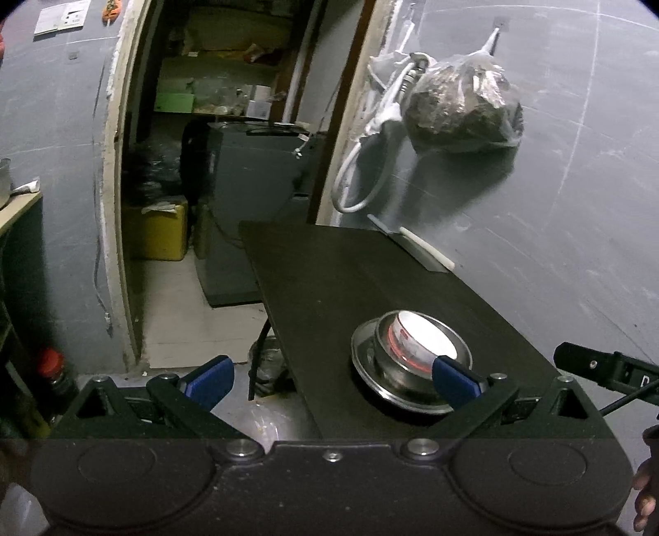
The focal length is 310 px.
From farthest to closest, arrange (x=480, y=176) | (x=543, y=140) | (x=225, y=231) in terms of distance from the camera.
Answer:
(x=225, y=231), (x=480, y=176), (x=543, y=140)

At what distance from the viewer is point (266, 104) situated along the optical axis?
1.799 meters

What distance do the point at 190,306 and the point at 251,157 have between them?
2.748 ft

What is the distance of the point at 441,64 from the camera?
549 mm

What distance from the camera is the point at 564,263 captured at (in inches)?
19.15

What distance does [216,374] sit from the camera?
0.390ft

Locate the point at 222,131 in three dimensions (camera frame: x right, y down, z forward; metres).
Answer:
(-0.467, -0.645, 1.122)

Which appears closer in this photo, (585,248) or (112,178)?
(585,248)

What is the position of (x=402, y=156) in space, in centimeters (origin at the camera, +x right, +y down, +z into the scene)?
(22.0, -40.8, 90.7)

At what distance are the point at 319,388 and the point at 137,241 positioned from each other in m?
1.741

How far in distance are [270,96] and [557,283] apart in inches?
80.34

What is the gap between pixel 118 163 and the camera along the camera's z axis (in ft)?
2.280

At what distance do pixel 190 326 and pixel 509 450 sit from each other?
1.540 metres

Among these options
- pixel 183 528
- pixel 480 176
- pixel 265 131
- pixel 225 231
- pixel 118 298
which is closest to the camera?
pixel 183 528

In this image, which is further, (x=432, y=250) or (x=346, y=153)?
(x=346, y=153)

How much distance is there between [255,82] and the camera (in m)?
1.726

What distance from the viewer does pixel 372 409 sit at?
13.20 inches

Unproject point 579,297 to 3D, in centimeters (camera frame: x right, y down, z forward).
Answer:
(47.4, 2.4, 45.4)

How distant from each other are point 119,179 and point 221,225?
0.600 meters

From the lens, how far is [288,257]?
0.595 metres

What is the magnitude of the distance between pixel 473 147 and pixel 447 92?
0.137 meters

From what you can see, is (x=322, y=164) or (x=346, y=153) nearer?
(x=346, y=153)

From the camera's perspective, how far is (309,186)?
1.353 meters
